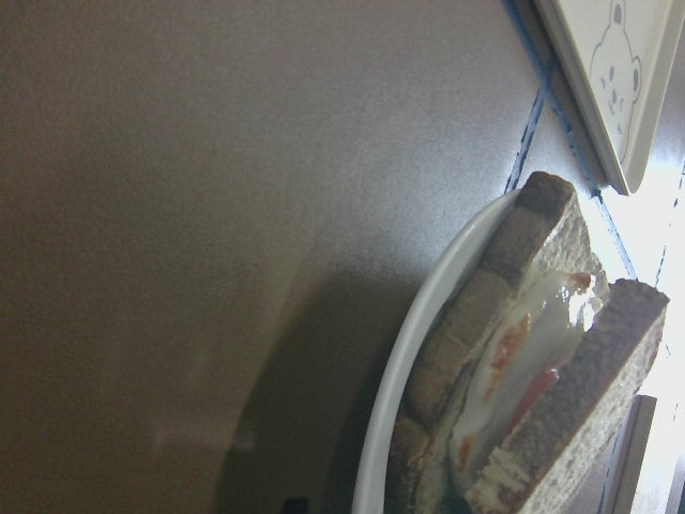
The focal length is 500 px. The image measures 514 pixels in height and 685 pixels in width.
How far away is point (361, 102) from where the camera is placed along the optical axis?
6.41 inches

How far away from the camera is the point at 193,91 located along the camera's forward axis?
0.395 feet

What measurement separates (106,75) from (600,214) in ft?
1.164

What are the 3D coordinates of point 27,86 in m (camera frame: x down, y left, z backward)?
(-0.034, 0.061, -0.096)

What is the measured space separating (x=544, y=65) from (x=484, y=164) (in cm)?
7.8

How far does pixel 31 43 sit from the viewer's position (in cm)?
9.5

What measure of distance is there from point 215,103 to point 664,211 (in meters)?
0.541

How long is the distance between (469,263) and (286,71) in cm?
8.6

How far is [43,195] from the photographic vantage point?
100 millimetres

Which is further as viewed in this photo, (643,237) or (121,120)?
(643,237)

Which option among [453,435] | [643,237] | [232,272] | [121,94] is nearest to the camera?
[121,94]

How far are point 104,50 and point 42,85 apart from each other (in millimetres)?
15

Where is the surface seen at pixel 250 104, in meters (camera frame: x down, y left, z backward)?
(-0.041, 0.025, -0.133)

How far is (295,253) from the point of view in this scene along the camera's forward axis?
0.151 meters

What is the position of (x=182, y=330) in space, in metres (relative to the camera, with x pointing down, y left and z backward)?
(0.018, 0.041, -0.127)

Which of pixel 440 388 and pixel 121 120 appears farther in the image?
pixel 440 388

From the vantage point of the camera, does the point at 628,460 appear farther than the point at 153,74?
Yes

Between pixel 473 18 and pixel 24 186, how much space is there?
7.11 inches

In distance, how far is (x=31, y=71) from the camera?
9.6cm

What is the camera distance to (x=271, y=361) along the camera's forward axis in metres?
0.150

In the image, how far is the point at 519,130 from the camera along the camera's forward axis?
249 millimetres

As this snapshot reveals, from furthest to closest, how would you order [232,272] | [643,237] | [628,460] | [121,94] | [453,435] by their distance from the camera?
[628,460]
[643,237]
[453,435]
[232,272]
[121,94]

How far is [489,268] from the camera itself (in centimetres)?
17.4
